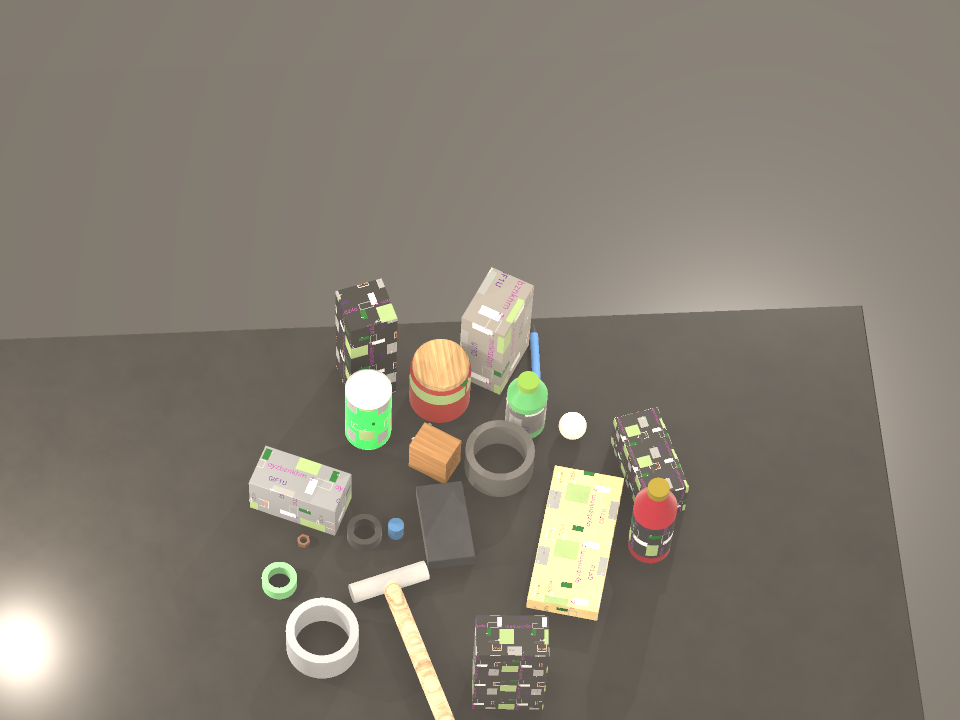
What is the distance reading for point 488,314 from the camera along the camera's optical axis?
14.840 ft

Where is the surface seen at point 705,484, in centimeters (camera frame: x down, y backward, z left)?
(17.7, -458.1, -32.0)

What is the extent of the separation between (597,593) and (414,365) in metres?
0.415

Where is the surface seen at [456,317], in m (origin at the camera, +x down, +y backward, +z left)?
(-0.076, -5.801, 0.042)

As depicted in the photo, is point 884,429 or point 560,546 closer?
point 560,546

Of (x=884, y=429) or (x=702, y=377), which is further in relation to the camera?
(x=884, y=429)

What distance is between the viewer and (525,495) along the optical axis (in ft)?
14.965

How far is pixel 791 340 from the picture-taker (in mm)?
4710

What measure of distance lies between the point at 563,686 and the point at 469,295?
60.21 inches

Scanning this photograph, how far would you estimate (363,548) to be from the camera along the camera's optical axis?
177.18 inches

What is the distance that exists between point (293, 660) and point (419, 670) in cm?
17.2

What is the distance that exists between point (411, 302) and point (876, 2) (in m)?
1.128

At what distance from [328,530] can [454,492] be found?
0.185 m

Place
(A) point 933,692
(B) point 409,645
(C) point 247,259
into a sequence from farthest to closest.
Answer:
(C) point 247,259, (A) point 933,692, (B) point 409,645

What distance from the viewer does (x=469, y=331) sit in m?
4.541

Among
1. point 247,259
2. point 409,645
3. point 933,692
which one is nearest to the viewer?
point 409,645

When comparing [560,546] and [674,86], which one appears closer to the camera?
[560,546]

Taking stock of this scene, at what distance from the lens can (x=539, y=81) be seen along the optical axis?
607.7 centimetres

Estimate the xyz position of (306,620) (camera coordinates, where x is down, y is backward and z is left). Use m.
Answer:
(0.357, -4.430, 0.238)

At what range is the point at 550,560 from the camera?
4.479 metres

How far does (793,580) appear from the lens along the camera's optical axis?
4506mm

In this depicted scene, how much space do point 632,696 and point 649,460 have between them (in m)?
0.338

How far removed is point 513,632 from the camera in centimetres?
426.4
